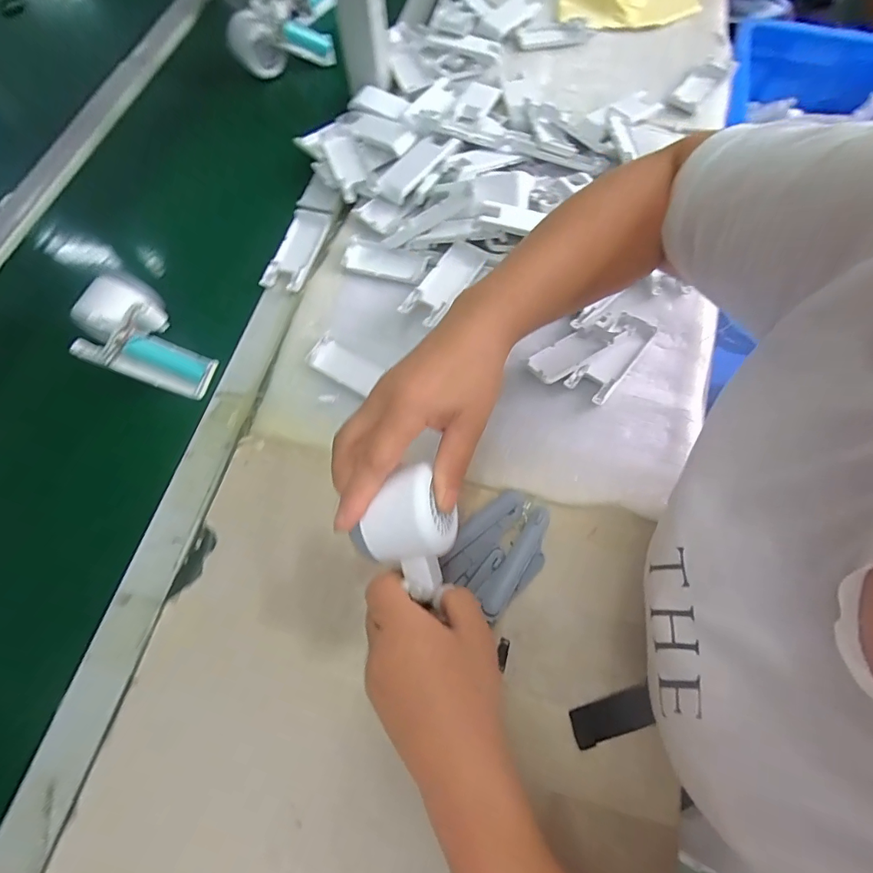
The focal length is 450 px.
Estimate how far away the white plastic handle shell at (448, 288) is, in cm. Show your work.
Opposite edges: (487, 253), (424, 325)
Actual size ≈ 9.7 cm
Size in the image = sqrt((487 - 424)^2 + (325 - 253)^2) = 96 px
Depth = focal length * actual size / size in the image = 450 * 9.7 / 96 = 45.5 cm
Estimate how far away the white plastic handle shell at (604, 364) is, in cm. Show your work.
Opposite edges: (653, 324), (591, 401)
Actual size ≈ 9.3 cm
Size in the image = sqrt((653 - 591)^2 + (401 - 324)^2) = 99 px
Depth = focal length * actual size / size in the image = 450 * 9.3 / 99 = 42.3 cm
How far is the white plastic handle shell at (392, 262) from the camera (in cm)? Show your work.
Opposite edges: (343, 254), (428, 270)
Actual size ≈ 9.0 cm
Size in the image = sqrt((428 - 343)^2 + (270 - 254)^2) = 86 px
Depth = focal length * actual size / size in the image = 450 * 9.0 / 86 = 47.1 cm
